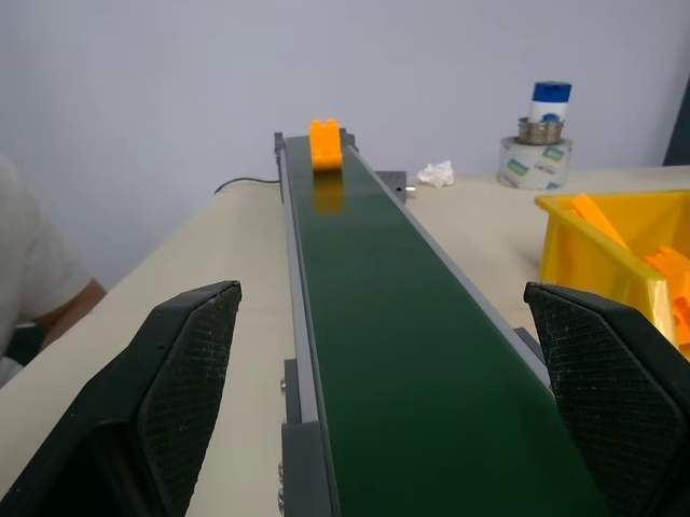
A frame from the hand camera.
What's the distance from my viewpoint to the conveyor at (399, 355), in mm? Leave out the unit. 154
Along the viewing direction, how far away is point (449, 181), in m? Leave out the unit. 0.627
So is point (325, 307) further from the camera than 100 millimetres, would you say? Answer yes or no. Yes.
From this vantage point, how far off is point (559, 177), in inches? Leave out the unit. 23.2
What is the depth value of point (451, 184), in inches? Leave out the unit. 24.8
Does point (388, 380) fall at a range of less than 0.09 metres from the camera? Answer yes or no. No.
